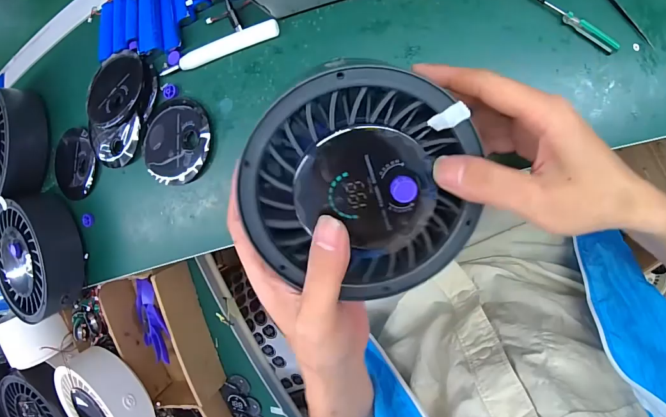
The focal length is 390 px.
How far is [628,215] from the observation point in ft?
0.61

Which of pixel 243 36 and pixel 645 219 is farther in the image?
pixel 243 36

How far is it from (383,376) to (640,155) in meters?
0.61

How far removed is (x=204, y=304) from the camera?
1.501 feet

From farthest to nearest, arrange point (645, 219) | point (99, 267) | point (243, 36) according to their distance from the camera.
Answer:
1. point (99, 267)
2. point (243, 36)
3. point (645, 219)

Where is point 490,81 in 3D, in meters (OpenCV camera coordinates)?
(0.087, -0.074, 0.202)

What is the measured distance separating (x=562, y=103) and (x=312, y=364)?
8.67 inches

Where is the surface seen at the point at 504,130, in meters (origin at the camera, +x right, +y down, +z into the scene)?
(0.119, -0.057, 0.254)

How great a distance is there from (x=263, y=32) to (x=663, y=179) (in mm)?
674

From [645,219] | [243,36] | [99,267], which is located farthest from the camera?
[99,267]

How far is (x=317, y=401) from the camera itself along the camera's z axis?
0.27 metres

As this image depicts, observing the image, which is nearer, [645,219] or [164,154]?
[645,219]

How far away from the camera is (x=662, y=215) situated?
0.19m

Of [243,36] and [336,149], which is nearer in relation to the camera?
[336,149]

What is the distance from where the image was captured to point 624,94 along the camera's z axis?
10.00 inches

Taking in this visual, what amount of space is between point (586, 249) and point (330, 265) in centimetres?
31.5

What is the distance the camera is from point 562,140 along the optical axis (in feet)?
0.60

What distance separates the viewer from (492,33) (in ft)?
0.90

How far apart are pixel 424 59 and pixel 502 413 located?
279mm

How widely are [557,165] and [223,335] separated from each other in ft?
1.37

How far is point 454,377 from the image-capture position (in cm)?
30.3

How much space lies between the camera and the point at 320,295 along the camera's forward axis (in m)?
0.22

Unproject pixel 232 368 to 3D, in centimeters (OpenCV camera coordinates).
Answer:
(-13.7, 20.3, 46.7)
